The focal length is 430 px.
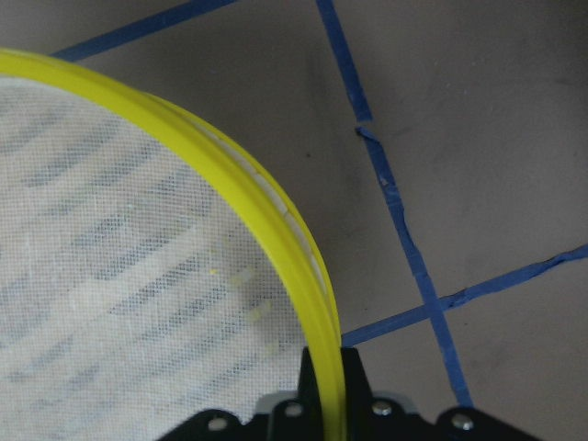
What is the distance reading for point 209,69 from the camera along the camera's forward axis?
0.893 feet

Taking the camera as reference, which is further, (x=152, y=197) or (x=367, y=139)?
(x=367, y=139)

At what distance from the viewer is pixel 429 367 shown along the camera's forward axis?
29.5 centimetres

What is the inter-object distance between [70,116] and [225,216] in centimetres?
6.2

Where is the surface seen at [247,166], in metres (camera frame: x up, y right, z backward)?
(0.015, -0.013, -0.118)

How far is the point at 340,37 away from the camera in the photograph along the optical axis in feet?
0.892

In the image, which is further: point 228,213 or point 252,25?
point 252,25

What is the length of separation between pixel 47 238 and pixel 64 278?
0.016m

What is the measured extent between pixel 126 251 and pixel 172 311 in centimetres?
2.8

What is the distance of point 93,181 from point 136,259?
0.104 feet

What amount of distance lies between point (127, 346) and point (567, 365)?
0.292 m

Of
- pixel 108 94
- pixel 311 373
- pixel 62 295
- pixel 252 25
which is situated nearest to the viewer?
pixel 108 94

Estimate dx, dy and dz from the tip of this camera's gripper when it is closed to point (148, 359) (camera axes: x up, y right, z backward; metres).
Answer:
(0.005, -0.068, -0.002)

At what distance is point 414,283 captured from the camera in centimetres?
28.9

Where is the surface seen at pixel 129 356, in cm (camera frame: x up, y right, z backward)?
(-5.2, -6.3, -16.3)

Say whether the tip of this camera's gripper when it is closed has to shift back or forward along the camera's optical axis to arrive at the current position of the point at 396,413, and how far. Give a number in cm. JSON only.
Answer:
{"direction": "back", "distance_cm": 4.9}

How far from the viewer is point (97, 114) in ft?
0.469

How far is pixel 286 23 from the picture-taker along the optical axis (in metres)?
0.270

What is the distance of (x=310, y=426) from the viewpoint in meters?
0.107

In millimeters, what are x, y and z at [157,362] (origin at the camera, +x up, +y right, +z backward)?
(-54, -52, -162)

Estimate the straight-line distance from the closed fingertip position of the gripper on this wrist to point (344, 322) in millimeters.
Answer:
133

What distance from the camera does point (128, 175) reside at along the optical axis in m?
0.150

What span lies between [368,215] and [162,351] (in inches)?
6.54

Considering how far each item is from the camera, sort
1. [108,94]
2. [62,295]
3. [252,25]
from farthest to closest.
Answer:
[252,25], [62,295], [108,94]

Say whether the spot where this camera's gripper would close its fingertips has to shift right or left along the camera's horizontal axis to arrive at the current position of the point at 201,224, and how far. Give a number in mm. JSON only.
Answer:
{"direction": "left", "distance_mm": 45}

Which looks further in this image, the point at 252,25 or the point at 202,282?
the point at 252,25

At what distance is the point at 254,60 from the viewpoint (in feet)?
0.893
